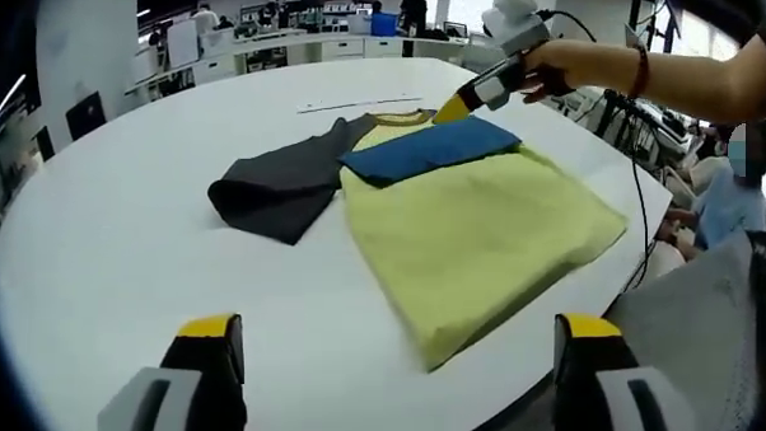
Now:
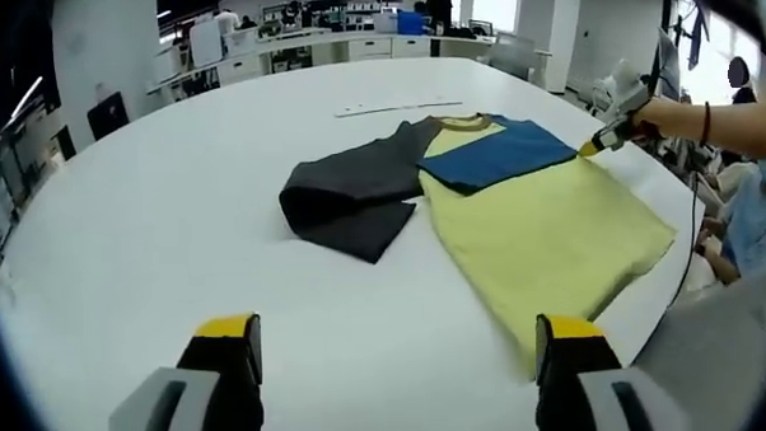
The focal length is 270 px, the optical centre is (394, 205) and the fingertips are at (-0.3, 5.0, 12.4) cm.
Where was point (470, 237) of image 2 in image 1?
[377, 227]
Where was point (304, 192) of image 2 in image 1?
[230, 186]
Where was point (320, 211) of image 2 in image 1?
[245, 202]
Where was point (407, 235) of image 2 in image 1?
[321, 224]
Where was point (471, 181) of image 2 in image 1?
[386, 174]
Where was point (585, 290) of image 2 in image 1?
[506, 281]
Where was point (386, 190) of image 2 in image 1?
[305, 183]
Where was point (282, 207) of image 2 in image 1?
[210, 200]
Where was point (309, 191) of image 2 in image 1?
[235, 184]
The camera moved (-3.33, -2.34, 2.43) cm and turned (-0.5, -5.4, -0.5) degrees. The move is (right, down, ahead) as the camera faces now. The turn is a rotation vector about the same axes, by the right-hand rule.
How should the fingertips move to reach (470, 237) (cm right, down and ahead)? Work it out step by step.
Same point in image 1: (377, 227)
Lens distortion: too large to triangulate
Depth by eye ≈ 26.4 cm
Right of the camera ≈ 7.6 cm
Down from the camera ≈ 3.2 cm
Offset = (right, down, depth) − fingertips = (7.6, 3.2, 26.4) − (-0.3, 5.0, 12.4) = (7.9, -1.8, 14.0) cm
Between the fingers? no
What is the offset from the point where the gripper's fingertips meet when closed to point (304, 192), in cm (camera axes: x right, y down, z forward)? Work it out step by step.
Same point in image 1: (230, 186)
Lens distortion: too large to triangulate
Depth by eye ≈ 27.2 cm
Right of the camera ≈ -9.5 cm
Down from the camera ≈ -1.3 cm
Offset = (right, down, depth) − fingertips = (-9.5, -1.3, 27.2) − (-0.3, 5.0, 12.4) = (-9.2, -6.3, 14.8) cm
Between the fingers? no
